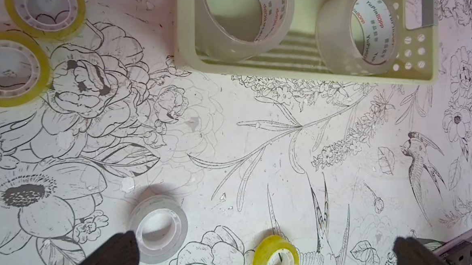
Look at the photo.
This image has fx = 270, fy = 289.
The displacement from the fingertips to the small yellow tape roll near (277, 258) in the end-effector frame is 13 mm to the right, 197 mm down and 130 mm forward.
